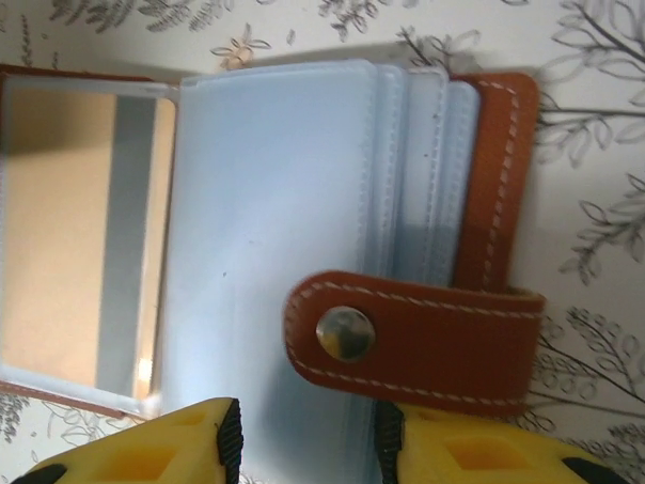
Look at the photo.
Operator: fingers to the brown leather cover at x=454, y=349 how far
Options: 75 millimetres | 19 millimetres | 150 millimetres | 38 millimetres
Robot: 38 millimetres
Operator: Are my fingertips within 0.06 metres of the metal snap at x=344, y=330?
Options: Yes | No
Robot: Yes
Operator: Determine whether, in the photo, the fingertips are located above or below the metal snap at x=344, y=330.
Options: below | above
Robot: below
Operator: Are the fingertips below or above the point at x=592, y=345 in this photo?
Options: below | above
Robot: below
